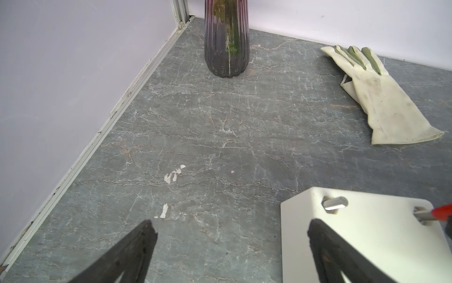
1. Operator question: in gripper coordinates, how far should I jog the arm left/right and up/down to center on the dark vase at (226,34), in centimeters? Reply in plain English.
The in-plane displacement from the gripper axis to the dark vase at (226,34) amounts to 0.2 cm to the left and 11.9 cm up.
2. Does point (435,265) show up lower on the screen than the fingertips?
Yes.
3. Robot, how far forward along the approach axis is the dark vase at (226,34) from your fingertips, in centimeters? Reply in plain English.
The gripper's remaining advance to be level with the dark vase at (226,34) is 29.8 cm.
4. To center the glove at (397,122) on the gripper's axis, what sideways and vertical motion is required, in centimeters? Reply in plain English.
Aligning the claw with the glove at (397,122) in gripper coordinates takes 32.6 cm to the right and 2.1 cm down.
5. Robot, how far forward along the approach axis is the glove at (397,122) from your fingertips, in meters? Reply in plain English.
The glove at (397,122) lies ahead of the gripper tips, along the gripper axis, by 0.222 m.
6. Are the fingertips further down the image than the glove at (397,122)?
Yes.
